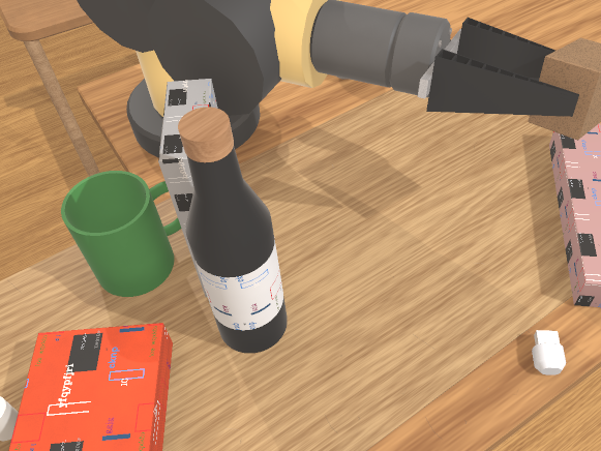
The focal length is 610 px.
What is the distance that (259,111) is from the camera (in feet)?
2.31

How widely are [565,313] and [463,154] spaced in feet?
0.69

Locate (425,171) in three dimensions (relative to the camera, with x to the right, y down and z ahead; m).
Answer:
(0.133, -0.058, 0.643)

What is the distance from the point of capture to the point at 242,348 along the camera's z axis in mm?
517

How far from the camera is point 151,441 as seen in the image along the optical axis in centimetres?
45.0

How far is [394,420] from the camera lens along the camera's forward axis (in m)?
0.48

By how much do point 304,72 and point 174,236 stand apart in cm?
22.1

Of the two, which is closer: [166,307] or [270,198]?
[166,307]

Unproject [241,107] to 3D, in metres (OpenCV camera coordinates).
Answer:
(-0.048, -0.098, 0.509)

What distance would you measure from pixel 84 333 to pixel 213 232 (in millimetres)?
174

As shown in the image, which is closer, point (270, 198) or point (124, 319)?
point (124, 319)

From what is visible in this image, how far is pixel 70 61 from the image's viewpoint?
191.0 centimetres

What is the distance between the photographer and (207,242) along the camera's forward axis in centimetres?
41.2

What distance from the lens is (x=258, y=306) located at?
470mm

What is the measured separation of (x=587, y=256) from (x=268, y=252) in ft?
0.93

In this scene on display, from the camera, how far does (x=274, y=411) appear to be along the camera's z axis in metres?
0.49
